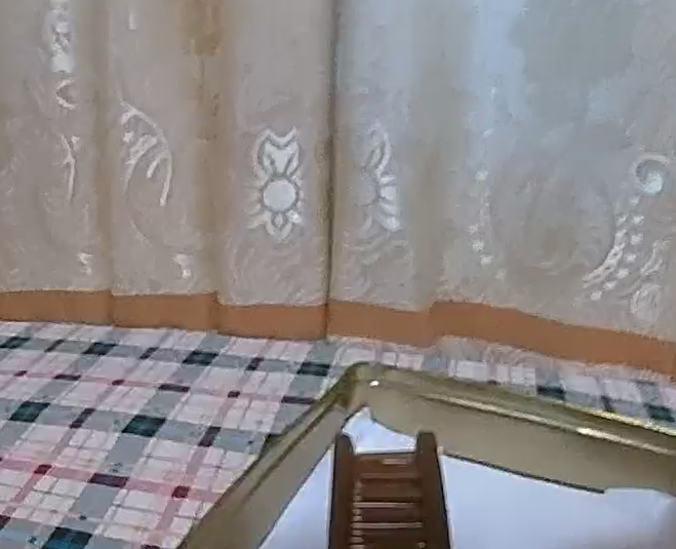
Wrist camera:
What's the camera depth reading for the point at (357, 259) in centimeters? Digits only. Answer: 46.6
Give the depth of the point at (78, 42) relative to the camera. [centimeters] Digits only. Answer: 44.5
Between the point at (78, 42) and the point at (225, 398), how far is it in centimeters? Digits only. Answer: 30.5
